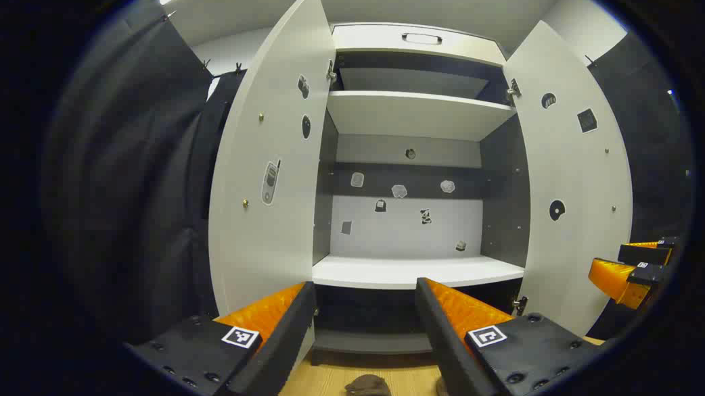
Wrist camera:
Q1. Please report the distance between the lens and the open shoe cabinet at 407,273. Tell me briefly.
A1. Looks like 46.1 cm.

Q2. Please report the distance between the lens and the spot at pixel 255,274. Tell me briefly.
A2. Looks like 19.9 cm.

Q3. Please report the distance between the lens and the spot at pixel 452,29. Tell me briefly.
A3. Looks like 41.6 cm.

